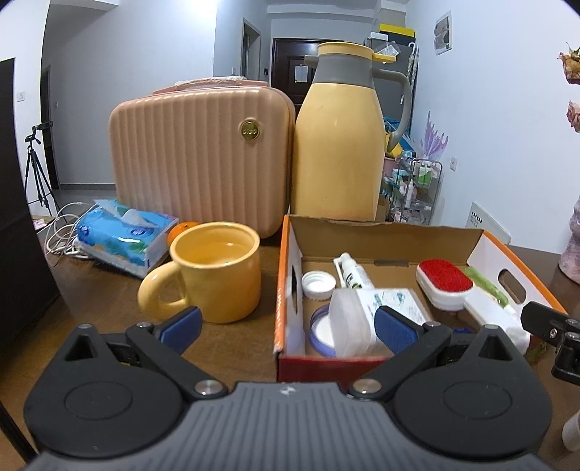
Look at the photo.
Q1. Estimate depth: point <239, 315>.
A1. 28.4 cm.

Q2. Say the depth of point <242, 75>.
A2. 311.4 cm.

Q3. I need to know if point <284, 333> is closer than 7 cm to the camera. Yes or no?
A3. No.

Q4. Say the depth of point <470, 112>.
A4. 124.4 cm.

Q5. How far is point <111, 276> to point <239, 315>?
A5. 21.5 cm.

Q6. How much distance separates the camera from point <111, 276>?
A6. 33.5 cm.

